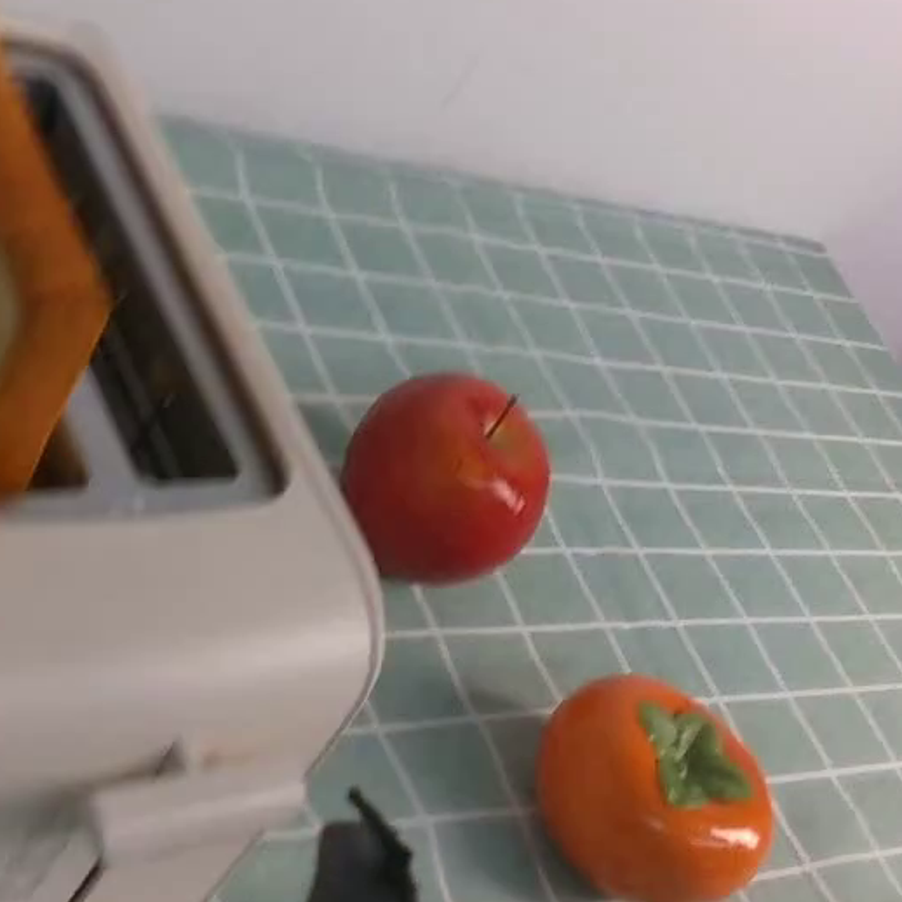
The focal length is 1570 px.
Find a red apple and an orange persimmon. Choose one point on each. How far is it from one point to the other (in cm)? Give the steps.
Red apple: pixel (444, 476), depth ≈ 58.0 cm
Orange persimmon: pixel (652, 789), depth ≈ 54.5 cm
Gap across the image ≈ 12.9 cm
Depth gap = 58.0 - 54.5 = 3.5 cm
Distance = √(gap across the image² + depth gap²) = √(12.9² + 3.5²) = 13.4 cm
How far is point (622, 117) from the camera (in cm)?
86.2
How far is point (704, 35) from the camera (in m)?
0.83
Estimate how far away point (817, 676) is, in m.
0.75
